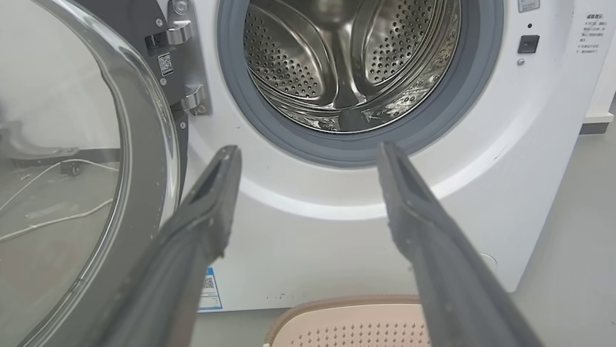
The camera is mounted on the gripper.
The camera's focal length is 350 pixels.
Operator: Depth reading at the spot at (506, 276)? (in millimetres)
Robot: Around 628 millimeters.
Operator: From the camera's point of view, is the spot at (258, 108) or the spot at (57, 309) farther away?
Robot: The spot at (258, 108).
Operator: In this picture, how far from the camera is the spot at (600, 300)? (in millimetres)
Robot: Around 664 millimeters.
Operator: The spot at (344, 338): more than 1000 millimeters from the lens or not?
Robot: Nope.
